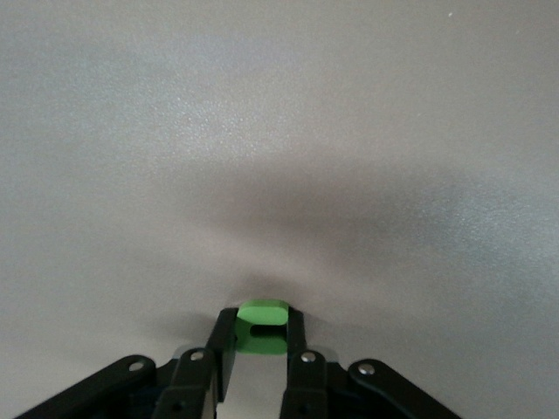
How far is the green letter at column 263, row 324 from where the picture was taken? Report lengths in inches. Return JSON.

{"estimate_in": 5.9}

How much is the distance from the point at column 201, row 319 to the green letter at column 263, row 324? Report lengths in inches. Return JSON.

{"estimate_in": 1.2}

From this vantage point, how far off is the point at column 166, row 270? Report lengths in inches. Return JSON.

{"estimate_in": 6.1}

